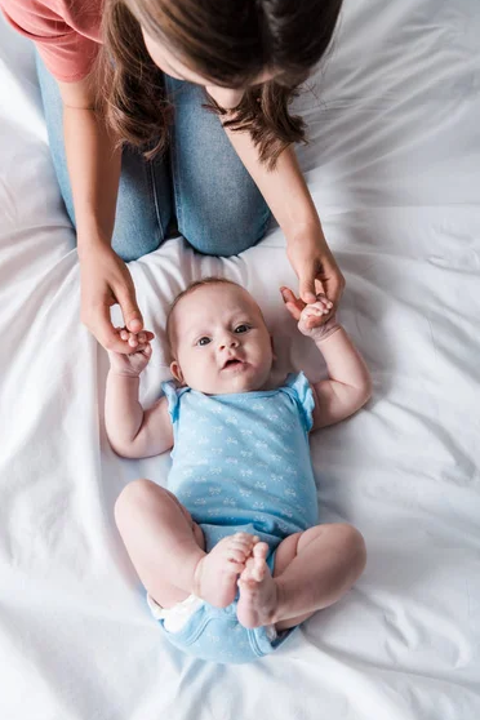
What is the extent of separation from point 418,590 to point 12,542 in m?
0.54

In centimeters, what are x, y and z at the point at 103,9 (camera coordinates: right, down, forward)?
(-17, -44, 94)

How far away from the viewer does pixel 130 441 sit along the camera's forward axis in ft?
3.69

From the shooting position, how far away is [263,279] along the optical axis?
4.42ft

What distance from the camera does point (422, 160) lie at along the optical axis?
4.83ft

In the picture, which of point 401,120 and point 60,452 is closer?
point 60,452

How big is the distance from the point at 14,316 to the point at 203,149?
466 millimetres

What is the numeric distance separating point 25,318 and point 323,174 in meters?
0.65

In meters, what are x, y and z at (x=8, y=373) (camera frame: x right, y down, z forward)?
(-0.37, 0.02, 1.17)

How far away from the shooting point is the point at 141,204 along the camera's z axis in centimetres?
137

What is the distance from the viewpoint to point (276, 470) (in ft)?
3.50

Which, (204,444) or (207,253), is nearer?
(204,444)

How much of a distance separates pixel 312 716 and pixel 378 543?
252 mm

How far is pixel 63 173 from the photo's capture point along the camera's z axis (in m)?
1.37

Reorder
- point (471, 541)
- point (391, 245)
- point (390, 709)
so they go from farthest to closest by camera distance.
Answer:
1. point (391, 245)
2. point (471, 541)
3. point (390, 709)

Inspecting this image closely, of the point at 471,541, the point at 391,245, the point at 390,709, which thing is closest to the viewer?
the point at 390,709

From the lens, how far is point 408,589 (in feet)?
3.22

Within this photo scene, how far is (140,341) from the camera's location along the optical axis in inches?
42.6

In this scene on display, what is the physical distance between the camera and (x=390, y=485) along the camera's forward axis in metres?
1.09

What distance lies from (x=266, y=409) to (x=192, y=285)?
0.26 meters

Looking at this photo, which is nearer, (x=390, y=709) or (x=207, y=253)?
(x=390, y=709)

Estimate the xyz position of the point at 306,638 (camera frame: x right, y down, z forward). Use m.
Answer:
(0.08, 0.36, 0.94)

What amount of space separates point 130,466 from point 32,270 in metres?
0.42
